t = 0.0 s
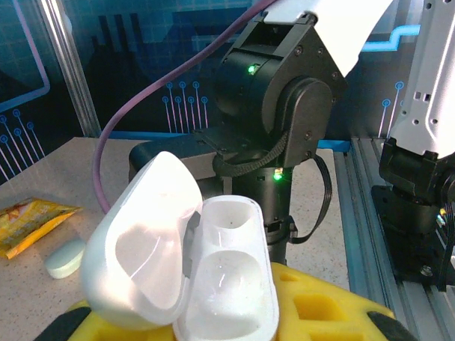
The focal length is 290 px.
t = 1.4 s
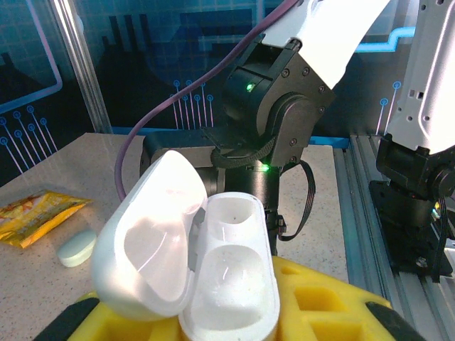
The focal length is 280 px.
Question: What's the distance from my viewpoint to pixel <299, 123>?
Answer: roughly 7.9 in

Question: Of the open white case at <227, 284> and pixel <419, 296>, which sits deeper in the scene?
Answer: pixel <419, 296>

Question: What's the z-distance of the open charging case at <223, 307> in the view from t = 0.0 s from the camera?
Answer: roughly 2.6 in

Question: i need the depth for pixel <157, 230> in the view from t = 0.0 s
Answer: roughly 2.8 in

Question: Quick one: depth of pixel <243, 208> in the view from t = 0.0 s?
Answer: roughly 3.6 in

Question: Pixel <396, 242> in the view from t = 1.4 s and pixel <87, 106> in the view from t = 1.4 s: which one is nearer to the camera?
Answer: pixel <396, 242> in the view from t = 1.4 s

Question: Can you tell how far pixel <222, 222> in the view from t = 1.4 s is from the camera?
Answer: roughly 3.4 in

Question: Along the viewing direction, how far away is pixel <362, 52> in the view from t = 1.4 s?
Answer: roughly 23.4 in

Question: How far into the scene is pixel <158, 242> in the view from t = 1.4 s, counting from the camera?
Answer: roughly 2.8 in

